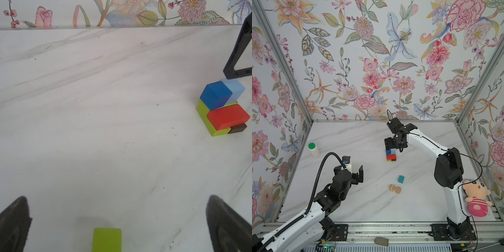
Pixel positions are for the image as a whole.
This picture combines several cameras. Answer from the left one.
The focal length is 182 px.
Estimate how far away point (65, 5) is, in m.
0.512
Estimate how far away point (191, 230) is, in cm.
22.2
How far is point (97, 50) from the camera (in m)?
0.448
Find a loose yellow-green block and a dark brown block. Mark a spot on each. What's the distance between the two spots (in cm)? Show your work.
Loose yellow-green block: pixel (105, 247), depth: about 18.3 cm
Dark brown block: pixel (239, 128), depth: about 30.5 cm
Difference in the image plane: about 23.6 cm
Depth difference = 30.5 - 18.3 = 12.2 cm
Total distance = sqrt(difference in the image plane^2 + depth difference^2) = sqrt(23.6^2 + 12.2^2) = 26.6 cm
